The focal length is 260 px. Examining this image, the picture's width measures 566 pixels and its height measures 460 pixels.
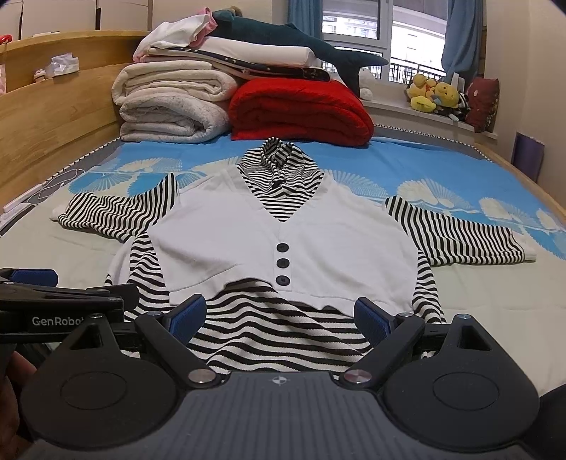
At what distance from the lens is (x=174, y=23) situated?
36.15 inches

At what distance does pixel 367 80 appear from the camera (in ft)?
4.289

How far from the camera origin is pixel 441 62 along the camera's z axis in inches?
58.49

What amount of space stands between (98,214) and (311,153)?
0.707 m

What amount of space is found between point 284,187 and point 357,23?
2.149 metres

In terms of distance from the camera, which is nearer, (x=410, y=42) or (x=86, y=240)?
(x=86, y=240)

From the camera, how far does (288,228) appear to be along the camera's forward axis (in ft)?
1.642

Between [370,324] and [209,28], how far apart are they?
1312 millimetres

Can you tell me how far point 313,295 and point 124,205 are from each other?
18.79 inches

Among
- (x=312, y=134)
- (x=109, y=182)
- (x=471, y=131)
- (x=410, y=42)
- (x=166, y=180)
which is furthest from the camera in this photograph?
(x=410, y=42)

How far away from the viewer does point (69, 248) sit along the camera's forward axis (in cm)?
44.0

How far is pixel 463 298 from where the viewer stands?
1.162ft

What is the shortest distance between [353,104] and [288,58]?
0.331 metres

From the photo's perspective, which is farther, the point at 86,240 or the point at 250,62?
the point at 250,62

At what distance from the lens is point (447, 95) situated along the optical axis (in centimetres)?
122.1

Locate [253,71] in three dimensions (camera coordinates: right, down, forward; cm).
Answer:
(-10.8, -69.5, 95.8)

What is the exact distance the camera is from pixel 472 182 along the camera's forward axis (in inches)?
30.69

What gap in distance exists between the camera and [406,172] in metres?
0.794

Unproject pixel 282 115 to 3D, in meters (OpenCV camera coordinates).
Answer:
(0.015, -0.471, 0.957)

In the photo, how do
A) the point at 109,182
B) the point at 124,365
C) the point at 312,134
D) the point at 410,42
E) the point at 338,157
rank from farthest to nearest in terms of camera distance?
1. the point at 410,42
2. the point at 312,134
3. the point at 338,157
4. the point at 109,182
5. the point at 124,365

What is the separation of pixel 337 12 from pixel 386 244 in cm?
232.6

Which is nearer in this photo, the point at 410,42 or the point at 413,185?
the point at 413,185

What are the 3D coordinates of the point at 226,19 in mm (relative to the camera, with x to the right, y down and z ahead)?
(-239, -1002, 901)
